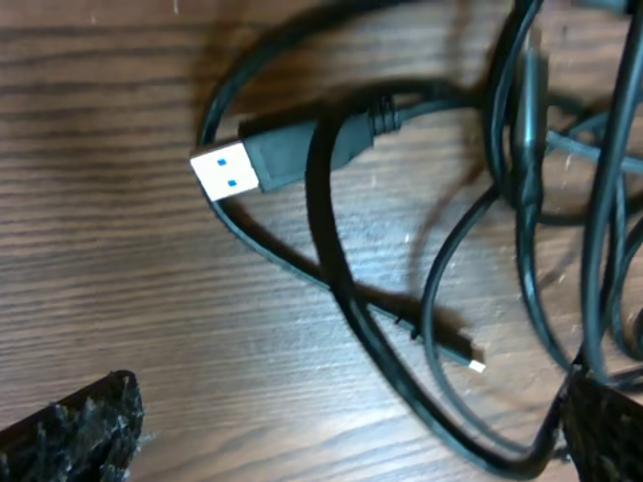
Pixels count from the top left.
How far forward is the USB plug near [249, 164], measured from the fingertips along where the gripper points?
1.0 in
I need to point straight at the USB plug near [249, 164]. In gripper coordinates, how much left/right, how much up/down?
Left 0.9 in, then up 1.8 in
